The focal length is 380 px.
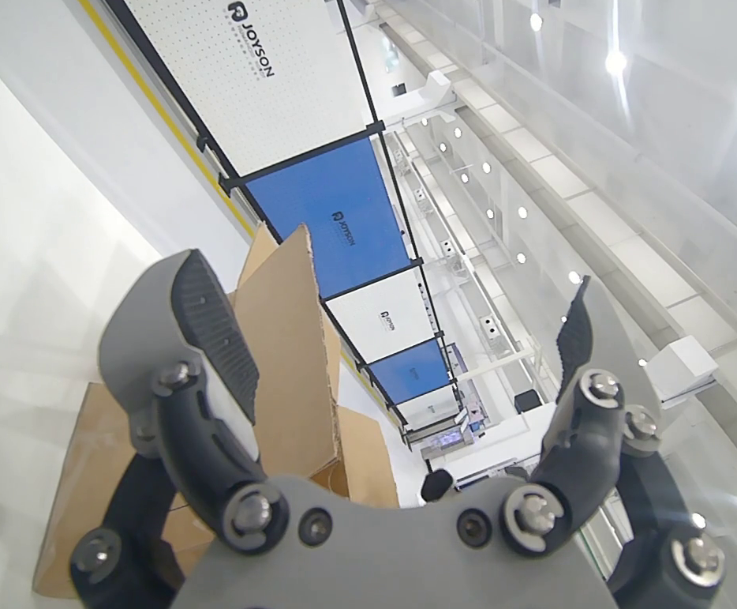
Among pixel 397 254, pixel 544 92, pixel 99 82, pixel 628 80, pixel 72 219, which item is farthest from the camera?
pixel 544 92

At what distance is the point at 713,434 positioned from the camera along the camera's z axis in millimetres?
4512

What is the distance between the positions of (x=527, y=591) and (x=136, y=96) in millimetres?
2408

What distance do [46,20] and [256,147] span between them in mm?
1221

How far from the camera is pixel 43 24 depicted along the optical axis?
52.61 inches

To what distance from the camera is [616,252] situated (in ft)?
16.414

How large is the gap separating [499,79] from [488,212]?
8.451 ft

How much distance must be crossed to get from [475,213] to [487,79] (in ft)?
8.717

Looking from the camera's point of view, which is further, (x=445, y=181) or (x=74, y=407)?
(x=445, y=181)

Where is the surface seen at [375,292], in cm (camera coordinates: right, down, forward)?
(8.3, -12.3, 382.1)

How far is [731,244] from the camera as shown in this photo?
3913mm

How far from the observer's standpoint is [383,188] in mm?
2892

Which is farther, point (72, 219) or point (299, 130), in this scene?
point (299, 130)

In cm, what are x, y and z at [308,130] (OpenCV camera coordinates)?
(-40.0, -115.8, 242.9)

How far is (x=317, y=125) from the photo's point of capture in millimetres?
2415

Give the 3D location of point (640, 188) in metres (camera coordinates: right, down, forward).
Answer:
(3.750, -1.581, 4.752)

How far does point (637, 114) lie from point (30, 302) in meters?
6.036

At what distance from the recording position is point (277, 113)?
2307 mm

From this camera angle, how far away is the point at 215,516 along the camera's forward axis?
71 mm

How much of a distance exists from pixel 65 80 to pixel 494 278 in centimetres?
713.6

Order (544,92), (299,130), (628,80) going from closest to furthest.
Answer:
(299,130) < (628,80) < (544,92)

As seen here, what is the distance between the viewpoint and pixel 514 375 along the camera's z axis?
6.785 metres

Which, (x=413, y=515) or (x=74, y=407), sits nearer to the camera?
(x=413, y=515)
